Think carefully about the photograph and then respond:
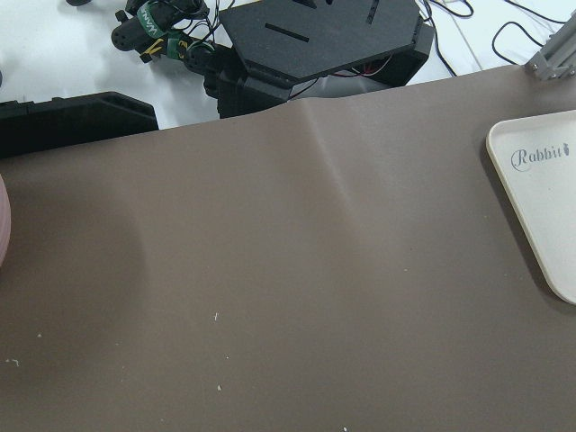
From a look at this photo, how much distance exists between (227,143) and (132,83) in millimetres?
227

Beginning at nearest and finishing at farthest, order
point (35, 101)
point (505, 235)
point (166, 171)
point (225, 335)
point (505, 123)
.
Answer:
point (225, 335), point (166, 171), point (505, 235), point (505, 123), point (35, 101)

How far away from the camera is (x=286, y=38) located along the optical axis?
48.1 cm

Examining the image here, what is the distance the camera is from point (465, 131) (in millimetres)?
497

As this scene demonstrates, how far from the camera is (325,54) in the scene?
0.481 meters

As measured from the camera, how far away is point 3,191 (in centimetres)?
30.9

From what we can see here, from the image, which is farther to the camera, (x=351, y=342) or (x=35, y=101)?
(x=35, y=101)

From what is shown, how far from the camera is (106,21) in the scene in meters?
0.607

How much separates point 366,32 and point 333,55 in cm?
5.8

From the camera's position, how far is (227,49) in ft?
1.688

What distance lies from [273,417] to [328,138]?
0.937ft

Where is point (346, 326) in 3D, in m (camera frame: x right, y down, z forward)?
(0.055, 0.101, 0.392)

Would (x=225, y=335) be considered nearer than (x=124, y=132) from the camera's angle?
Yes

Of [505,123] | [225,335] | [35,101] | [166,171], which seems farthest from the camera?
[35,101]

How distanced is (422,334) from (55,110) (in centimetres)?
39.9

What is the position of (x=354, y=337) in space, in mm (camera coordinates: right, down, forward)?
(61, 111, 389)

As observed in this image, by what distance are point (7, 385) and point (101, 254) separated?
0.410 feet

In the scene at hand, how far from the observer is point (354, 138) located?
46.9 cm

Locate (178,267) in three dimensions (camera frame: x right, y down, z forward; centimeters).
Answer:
(-10.2, 4.6, 38.8)

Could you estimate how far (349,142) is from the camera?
46.6 centimetres

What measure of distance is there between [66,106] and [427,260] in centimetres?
37.8

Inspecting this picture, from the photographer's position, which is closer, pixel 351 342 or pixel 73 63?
pixel 351 342

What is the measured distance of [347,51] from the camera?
1.597ft
